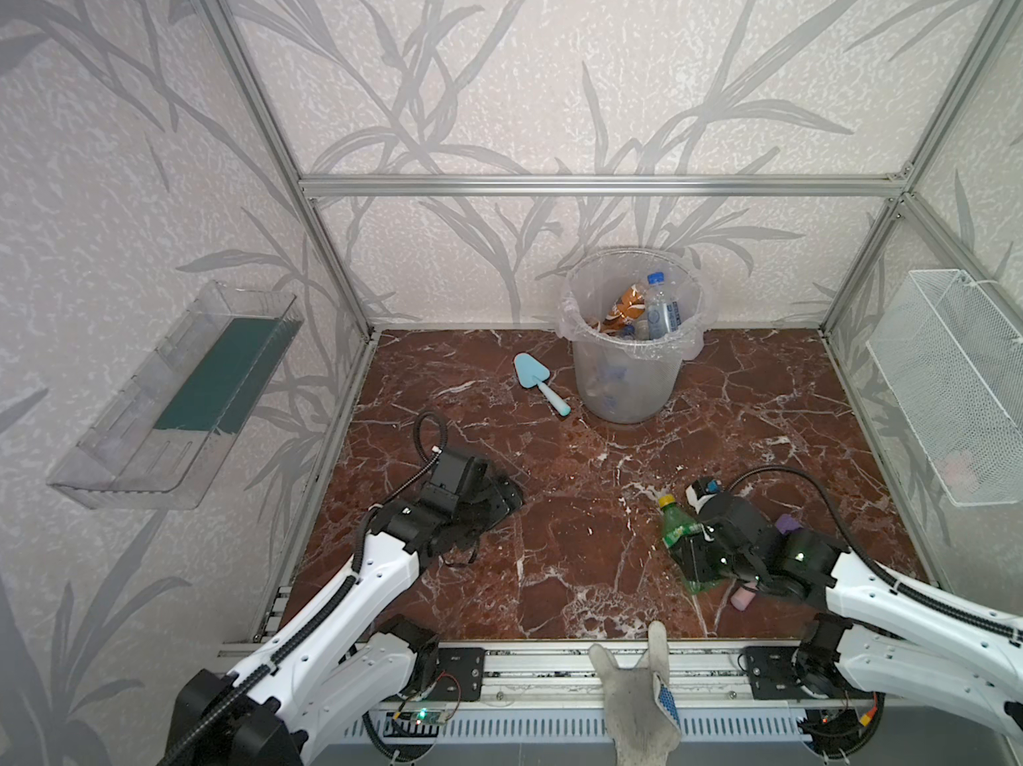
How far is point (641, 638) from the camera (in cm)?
78.8
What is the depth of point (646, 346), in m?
0.824
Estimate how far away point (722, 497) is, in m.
0.653
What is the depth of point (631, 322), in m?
1.051
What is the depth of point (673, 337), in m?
0.834
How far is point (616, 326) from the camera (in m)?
1.061
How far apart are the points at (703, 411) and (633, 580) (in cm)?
40.2
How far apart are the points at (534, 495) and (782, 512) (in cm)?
47.4
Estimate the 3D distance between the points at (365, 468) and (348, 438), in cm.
9.0
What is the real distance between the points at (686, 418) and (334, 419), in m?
0.802
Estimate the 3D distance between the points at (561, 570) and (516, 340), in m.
0.576
